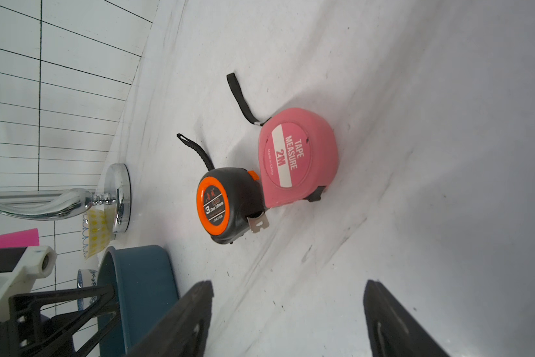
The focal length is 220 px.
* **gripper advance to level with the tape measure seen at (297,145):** 6.8 centimetres.
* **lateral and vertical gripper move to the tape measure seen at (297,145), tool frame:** Right by 0.5 centimetres / up by 3.8 centimetres.
